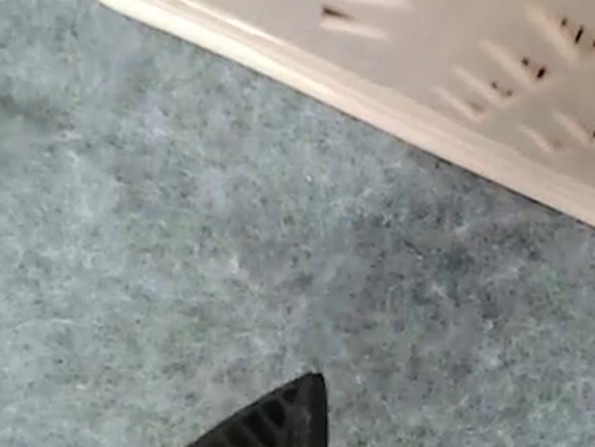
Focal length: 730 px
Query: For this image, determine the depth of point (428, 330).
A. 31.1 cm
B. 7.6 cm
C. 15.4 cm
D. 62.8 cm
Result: C
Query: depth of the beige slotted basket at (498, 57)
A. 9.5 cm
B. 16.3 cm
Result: A
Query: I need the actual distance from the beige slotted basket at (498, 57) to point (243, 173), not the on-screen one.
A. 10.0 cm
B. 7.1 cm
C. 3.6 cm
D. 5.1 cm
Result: B
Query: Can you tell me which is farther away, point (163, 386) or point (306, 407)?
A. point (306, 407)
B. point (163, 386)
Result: B
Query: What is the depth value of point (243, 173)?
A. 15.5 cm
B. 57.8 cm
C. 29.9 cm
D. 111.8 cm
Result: A
